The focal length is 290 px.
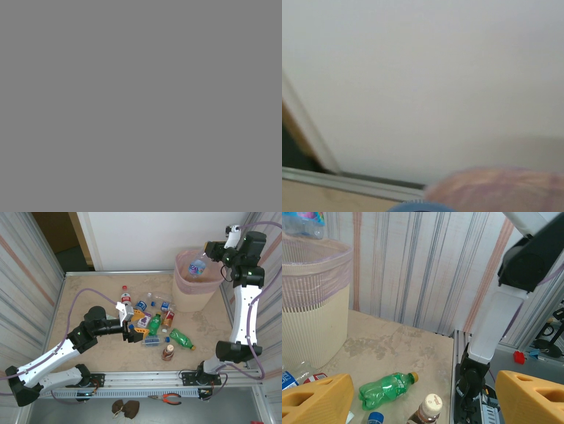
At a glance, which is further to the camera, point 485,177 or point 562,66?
point 562,66

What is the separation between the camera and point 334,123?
788 millimetres

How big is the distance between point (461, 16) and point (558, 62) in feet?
0.560

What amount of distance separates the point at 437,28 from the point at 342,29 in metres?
0.199

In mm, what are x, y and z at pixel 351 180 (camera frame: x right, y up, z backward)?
(-204, -211, -806)

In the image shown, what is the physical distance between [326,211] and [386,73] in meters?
0.402

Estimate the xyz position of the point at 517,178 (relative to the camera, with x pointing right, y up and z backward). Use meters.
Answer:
(0.108, -0.082, -0.324)

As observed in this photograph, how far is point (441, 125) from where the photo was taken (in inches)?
25.31

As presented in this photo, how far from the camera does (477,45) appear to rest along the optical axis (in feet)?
1.622

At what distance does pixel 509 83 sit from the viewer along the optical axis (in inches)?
20.35

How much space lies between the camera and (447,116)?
622 millimetres

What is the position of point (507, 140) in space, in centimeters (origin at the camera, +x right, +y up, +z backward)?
(17.7, -7.3, -60.1)

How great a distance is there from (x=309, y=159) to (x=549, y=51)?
800 mm

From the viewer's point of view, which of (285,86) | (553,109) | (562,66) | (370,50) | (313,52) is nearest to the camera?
(562,66)

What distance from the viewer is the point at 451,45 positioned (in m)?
0.514

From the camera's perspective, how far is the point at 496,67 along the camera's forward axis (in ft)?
1.666

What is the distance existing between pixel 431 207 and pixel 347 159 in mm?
840

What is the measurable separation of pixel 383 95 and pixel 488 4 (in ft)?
1.004

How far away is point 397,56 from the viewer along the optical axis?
1.871 ft

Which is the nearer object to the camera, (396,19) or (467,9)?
(467,9)

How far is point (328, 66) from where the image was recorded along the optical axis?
2.159ft

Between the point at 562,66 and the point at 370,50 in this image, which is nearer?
the point at 562,66

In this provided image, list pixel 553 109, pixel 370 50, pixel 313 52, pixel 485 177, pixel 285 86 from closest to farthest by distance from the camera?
pixel 485 177, pixel 553 109, pixel 370 50, pixel 313 52, pixel 285 86
